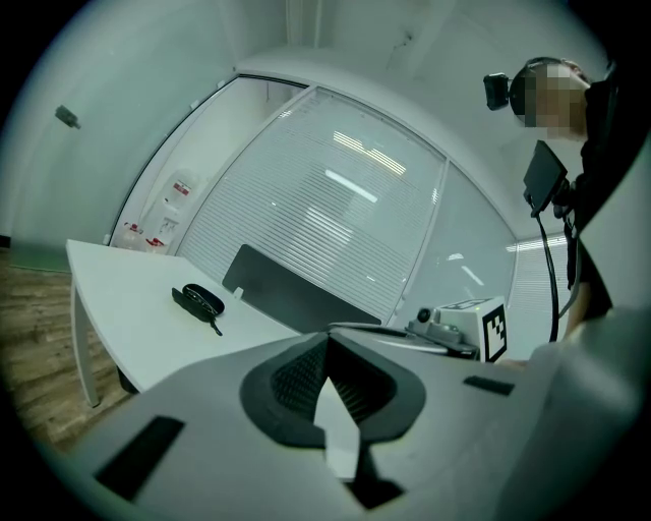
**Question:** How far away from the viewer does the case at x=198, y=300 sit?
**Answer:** About 40.1 cm.

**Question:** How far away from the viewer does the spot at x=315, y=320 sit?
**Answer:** About 67.5 cm.

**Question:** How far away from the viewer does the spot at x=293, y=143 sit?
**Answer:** About 77.8 cm.

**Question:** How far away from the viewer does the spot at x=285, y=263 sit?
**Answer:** About 71.1 cm.

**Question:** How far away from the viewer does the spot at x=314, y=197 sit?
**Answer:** About 75.9 cm.

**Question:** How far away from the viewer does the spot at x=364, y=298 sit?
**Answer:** About 73.4 cm.

